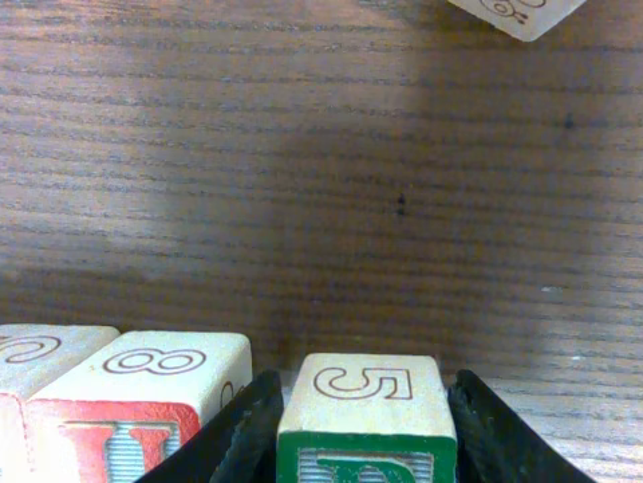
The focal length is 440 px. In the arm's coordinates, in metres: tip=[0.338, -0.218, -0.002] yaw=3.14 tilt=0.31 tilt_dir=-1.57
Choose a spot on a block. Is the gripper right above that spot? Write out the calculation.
Block: at (366, 427)
Where the gripper would land: (357, 395)
Offset right in the image ≈ 0.001 m
Offset up in the image ≈ 0.007 m (as if seen from straight overhead; perspective puts the point's pixel below the landing spot)
Image right, in the arm's axes = (cos(yaw), sin(yaw)) = (cos(3.14), sin(3.14)) = (-1.000, 0.002)
Image up, in the arm's axes = (-sin(yaw), cos(yaw)) = (-0.002, -1.000)
Move = offset right * image right + offset up * image up = 0.001 * (-1.000, 0.002) + 0.007 * (-0.002, -1.000) = (-0.001, -0.007) m
Goal = tip + move = (0.338, -0.218) + (-0.001, -0.007) = (0.337, -0.225) m
Distance to move = sqrt((-0.001)^2 + (-0.007)^2) = 0.007 m
Lined up (within 0.02 m)? 0.007 < 0.02, so yes
